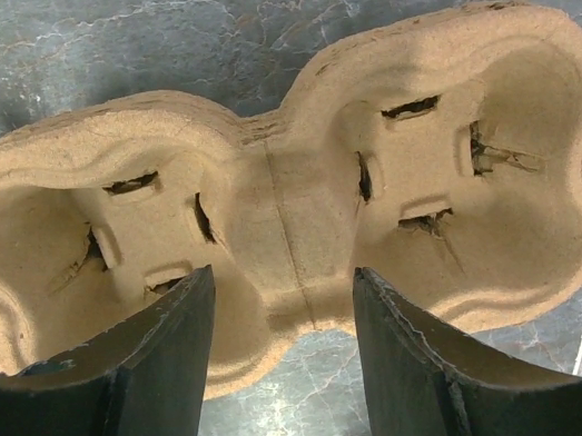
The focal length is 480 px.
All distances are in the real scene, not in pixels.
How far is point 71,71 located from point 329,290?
13.9cm

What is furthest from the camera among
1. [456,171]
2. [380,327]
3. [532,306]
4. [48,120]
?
[456,171]

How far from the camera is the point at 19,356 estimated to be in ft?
0.524

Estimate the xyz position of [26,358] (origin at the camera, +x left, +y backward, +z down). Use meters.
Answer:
(0.089, -0.160, 0.048)

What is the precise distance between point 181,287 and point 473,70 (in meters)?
0.104

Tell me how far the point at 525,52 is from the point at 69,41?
169mm

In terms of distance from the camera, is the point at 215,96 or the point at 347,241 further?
the point at 215,96

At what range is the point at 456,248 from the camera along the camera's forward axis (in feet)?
0.606

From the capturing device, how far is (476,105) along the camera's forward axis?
0.177 metres

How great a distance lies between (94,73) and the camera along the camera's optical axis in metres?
0.199

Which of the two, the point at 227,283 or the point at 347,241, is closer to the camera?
the point at 347,241

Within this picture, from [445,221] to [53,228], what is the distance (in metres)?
0.149

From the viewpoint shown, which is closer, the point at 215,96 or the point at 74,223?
the point at 74,223

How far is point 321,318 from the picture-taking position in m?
0.165

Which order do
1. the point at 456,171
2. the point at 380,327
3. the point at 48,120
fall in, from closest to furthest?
the point at 380,327 → the point at 48,120 → the point at 456,171

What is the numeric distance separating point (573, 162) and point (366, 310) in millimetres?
88

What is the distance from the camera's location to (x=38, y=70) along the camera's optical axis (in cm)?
19.7

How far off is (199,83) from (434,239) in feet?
0.383

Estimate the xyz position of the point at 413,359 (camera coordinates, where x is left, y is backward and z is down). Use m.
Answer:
(-0.020, -0.079, 0.023)

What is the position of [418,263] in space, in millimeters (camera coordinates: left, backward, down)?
(-49, -184, 17)

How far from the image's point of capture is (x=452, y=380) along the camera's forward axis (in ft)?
0.210

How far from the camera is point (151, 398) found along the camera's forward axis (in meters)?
0.079

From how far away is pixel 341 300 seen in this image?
6.53 inches
